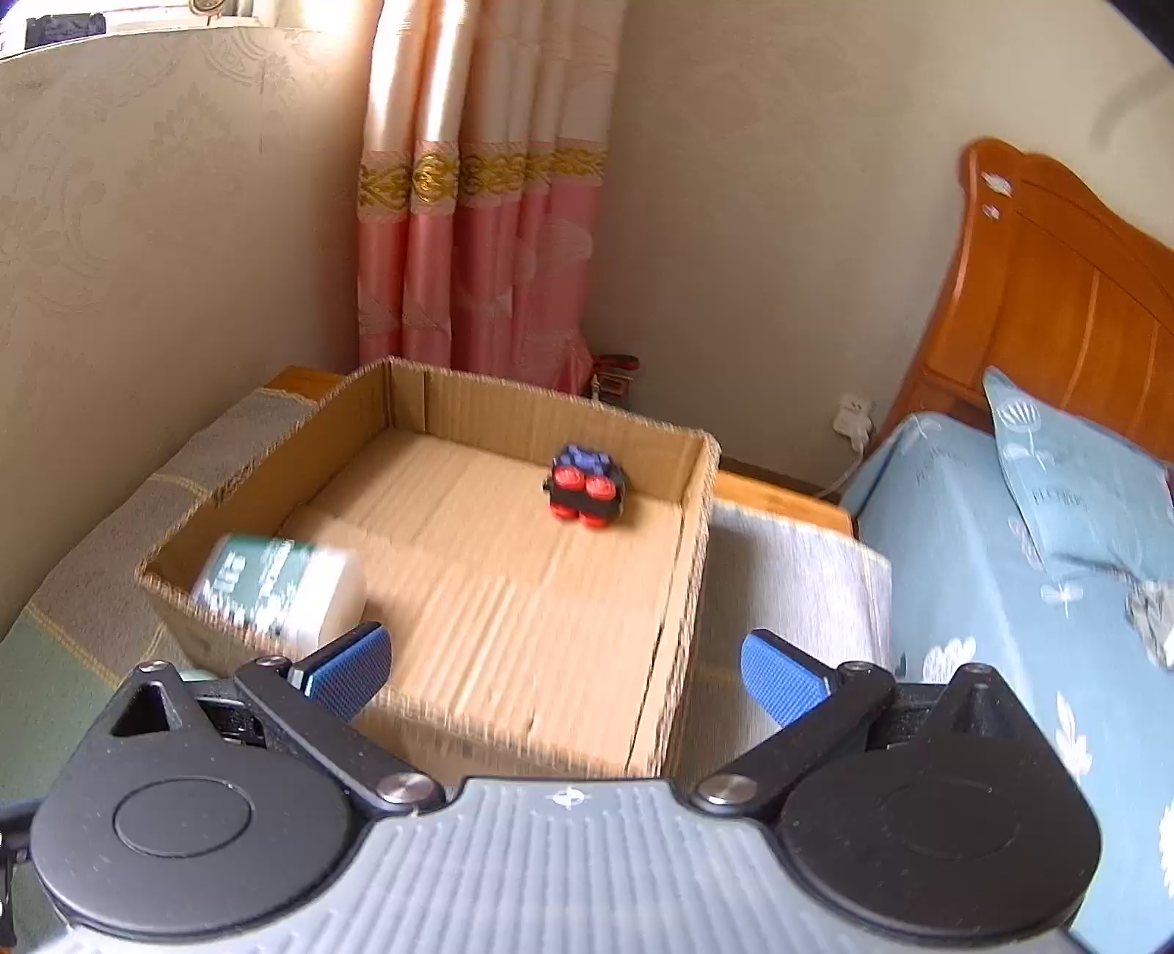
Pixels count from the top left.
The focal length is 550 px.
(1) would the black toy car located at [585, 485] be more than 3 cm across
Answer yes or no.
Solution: yes
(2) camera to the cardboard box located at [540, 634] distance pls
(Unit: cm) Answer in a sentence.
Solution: Relative to the camera, the cardboard box located at [540, 634] sits at a depth of 29.0 cm.
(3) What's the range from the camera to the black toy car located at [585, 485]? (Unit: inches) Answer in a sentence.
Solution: From the viewpoint of this photo, the black toy car located at [585, 485] is 14.0 in away.
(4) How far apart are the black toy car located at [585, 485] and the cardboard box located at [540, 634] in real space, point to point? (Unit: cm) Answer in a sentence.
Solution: The real-world distance between the black toy car located at [585, 485] and the cardboard box located at [540, 634] is approximately 10.9 cm.
